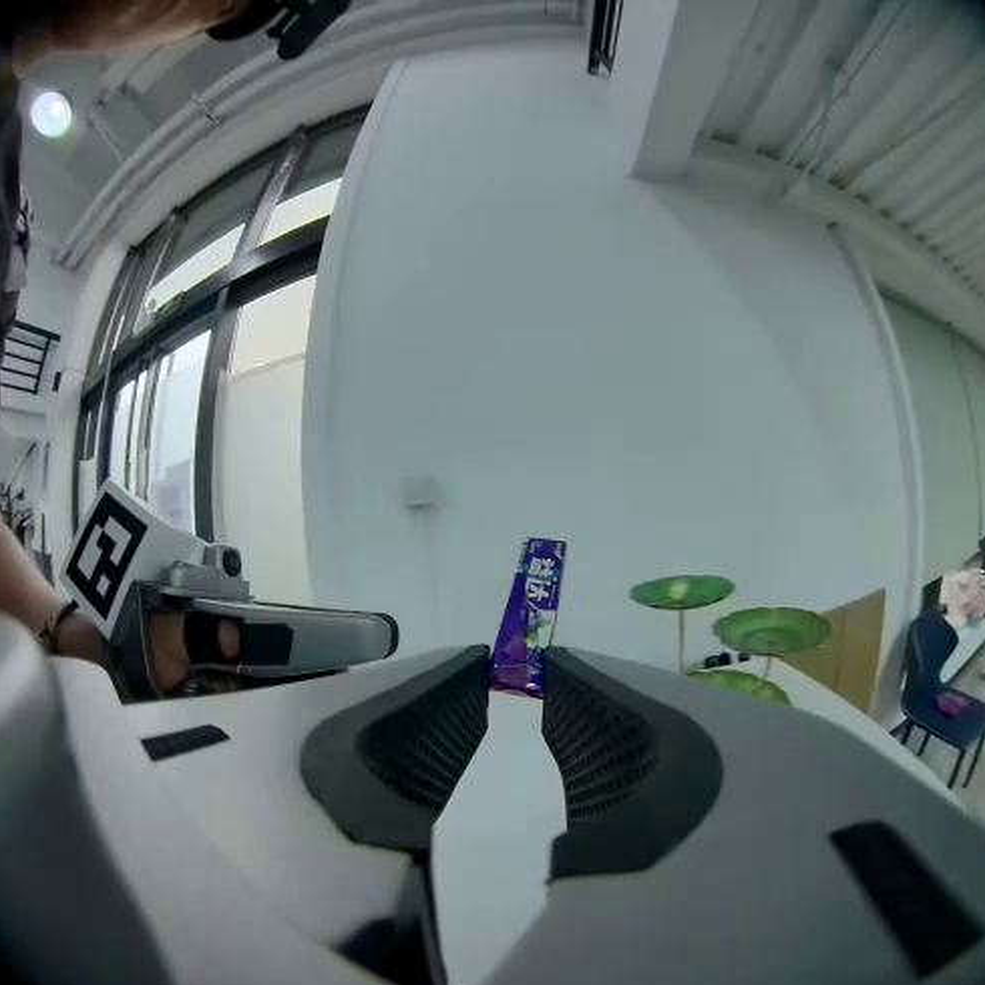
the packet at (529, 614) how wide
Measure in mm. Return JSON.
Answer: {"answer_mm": 20}
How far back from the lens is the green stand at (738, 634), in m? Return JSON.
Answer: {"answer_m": 0.44}
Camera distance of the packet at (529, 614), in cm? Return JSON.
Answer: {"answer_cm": 12}
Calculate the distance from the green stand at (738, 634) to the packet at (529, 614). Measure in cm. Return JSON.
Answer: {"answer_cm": 53}
